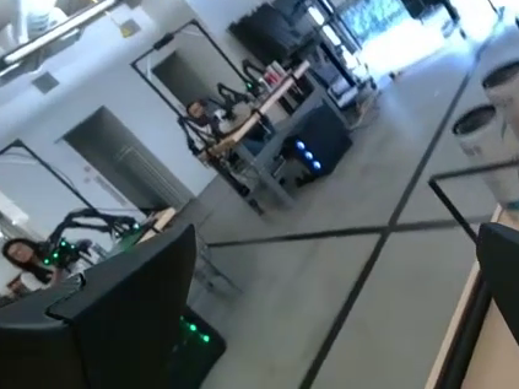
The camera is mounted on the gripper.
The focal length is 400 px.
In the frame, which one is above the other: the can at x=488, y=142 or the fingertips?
the can at x=488, y=142

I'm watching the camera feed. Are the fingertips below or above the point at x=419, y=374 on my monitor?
above

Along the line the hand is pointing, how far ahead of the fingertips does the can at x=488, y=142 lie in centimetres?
34.0 cm

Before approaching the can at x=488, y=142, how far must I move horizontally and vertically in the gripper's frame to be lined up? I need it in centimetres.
20.4 cm to the right, 6.7 cm down

